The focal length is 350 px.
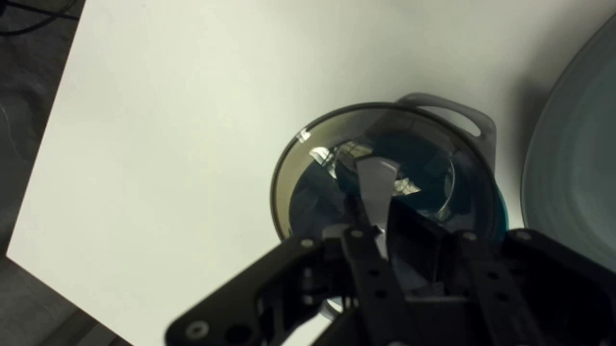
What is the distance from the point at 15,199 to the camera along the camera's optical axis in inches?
37.60

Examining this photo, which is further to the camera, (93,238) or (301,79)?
(93,238)

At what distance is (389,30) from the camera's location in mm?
229

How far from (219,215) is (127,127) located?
108 mm

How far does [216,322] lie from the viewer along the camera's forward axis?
86 millimetres

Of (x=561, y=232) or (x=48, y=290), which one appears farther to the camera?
(x=48, y=290)

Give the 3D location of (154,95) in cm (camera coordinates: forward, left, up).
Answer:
(28.4, 12.4, 6.3)

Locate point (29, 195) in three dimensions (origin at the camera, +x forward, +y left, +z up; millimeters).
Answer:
(359, 285, -22)

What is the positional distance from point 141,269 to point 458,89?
0.338 m

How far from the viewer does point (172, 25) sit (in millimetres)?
259

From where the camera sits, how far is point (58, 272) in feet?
1.288

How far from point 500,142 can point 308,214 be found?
0.484 feet

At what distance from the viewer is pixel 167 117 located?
0.948ft

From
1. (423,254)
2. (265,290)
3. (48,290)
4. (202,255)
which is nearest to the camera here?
(265,290)

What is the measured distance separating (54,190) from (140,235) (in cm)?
9.6

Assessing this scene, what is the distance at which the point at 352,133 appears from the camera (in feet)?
0.561

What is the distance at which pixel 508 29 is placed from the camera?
0.703 ft

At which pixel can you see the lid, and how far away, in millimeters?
(317, 192), 181 millimeters
